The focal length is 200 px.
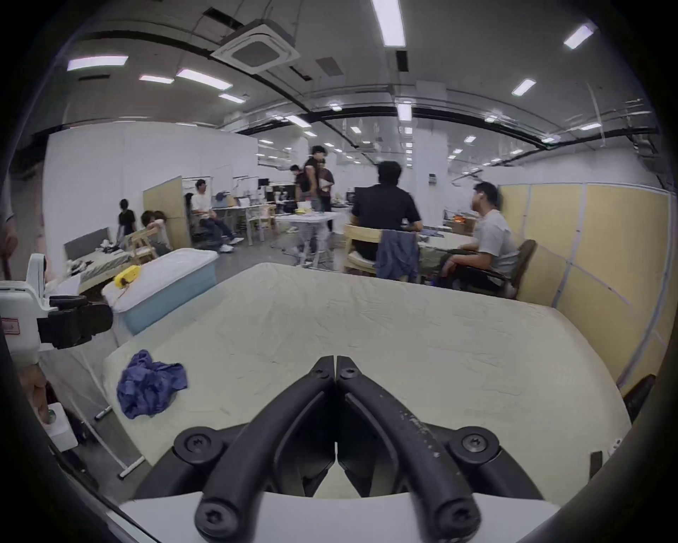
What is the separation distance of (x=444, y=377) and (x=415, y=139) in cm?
688.8

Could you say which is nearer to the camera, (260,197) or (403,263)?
(403,263)

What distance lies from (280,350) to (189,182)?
4416 mm

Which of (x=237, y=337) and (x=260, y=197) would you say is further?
(x=260, y=197)

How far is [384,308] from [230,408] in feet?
2.176

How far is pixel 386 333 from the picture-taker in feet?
2.188

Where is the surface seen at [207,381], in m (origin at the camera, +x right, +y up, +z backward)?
(-0.366, -0.304, -0.424)

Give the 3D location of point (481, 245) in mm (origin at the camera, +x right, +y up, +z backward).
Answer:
(953, 179, -1117)

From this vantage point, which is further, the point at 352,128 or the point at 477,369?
the point at 352,128

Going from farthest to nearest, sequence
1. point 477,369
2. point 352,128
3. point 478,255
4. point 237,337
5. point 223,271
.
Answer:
point 352,128
point 223,271
point 478,255
point 237,337
point 477,369

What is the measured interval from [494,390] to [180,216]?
3.844 meters

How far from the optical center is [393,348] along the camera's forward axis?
59.8cm

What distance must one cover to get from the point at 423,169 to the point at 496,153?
3484 millimetres

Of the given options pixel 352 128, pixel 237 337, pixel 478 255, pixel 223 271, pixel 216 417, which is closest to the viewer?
pixel 216 417

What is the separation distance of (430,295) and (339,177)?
7448 mm

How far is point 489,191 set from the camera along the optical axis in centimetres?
113.9

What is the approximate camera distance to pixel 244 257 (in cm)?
301.8

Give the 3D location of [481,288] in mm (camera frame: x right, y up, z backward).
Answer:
(1018, -115, -1207)

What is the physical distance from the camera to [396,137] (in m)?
6.176

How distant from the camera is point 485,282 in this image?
1178 mm

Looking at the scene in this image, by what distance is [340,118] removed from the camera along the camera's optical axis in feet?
17.393

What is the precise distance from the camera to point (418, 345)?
1.993 ft

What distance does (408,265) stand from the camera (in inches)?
53.42
